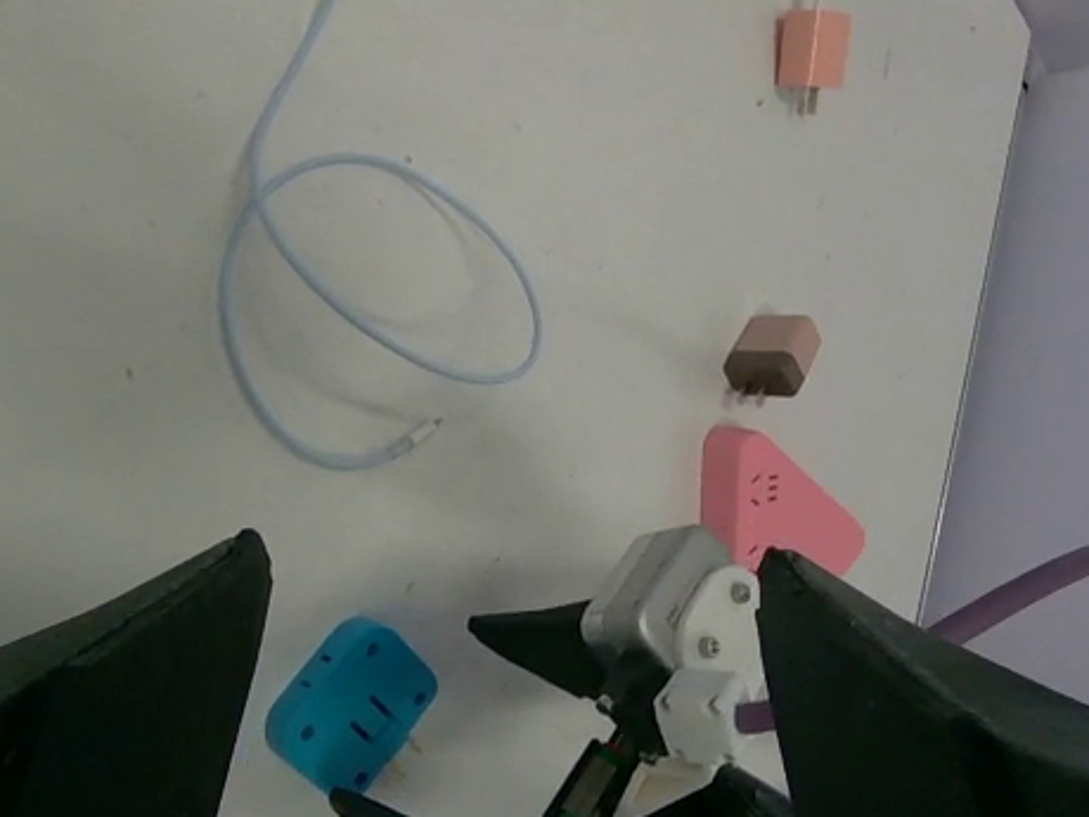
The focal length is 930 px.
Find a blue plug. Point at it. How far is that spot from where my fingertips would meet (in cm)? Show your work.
Where the fingertips would meet: at (511, 564), depth ~ 14.9 cm
Blue plug: at (344, 718), depth ~ 36.8 cm
Forward = object depth - fingertip depth = 36.8 - 14.9 = 21.9 cm
Right of the fingertips ~ -7.5 cm
Down from the fingertips ~ 8.8 cm
Total distance = sqrt(forward**2 + right**2 + down**2) = sqrt(21.9**2 + (-7.5)**2 + 8.8**2) = 24.8 cm
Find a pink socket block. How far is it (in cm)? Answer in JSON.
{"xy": [758, 500], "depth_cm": 53.5}
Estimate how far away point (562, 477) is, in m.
0.465
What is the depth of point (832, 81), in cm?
55.2
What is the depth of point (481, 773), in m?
0.448
